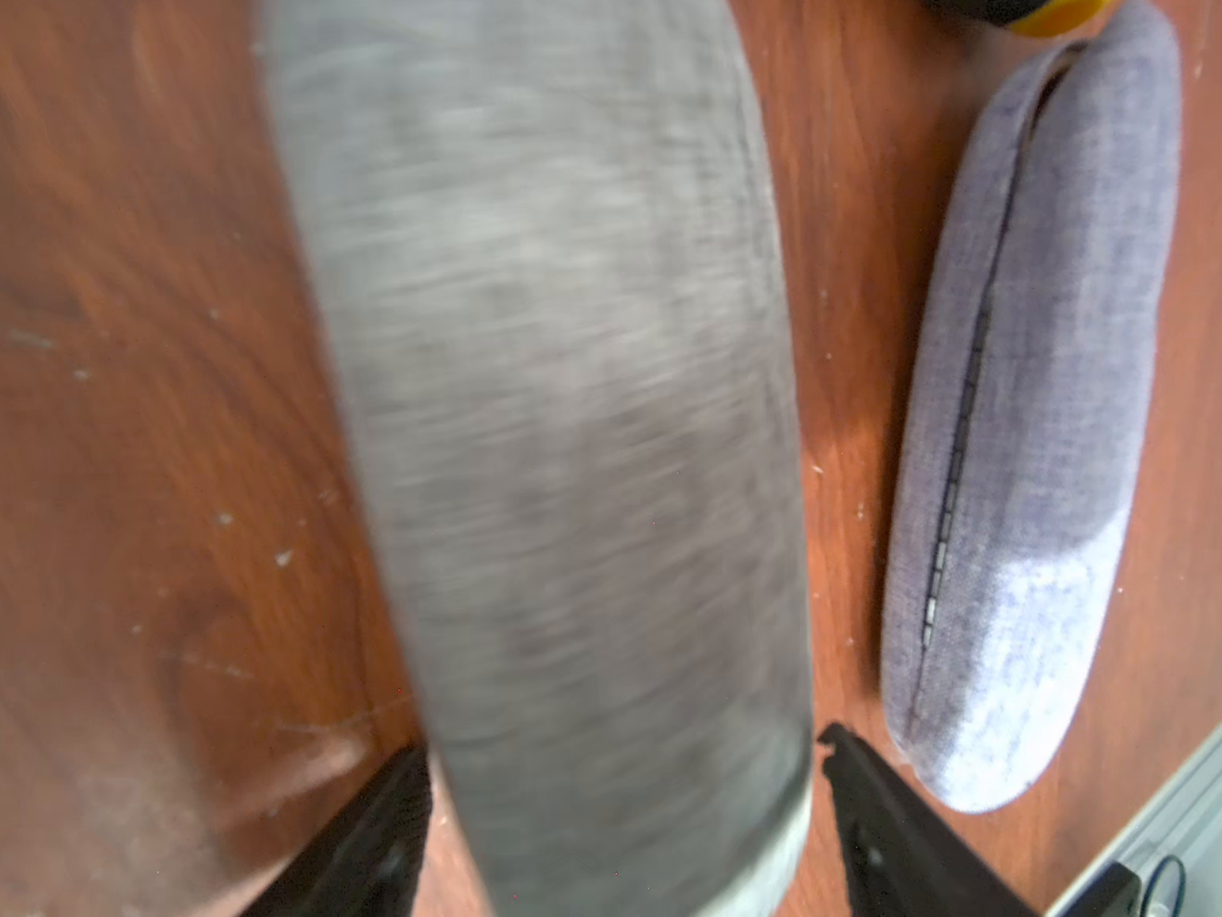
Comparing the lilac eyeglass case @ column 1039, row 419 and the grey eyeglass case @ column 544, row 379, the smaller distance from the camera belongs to the grey eyeglass case.
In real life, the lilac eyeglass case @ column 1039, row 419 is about 155 mm long.
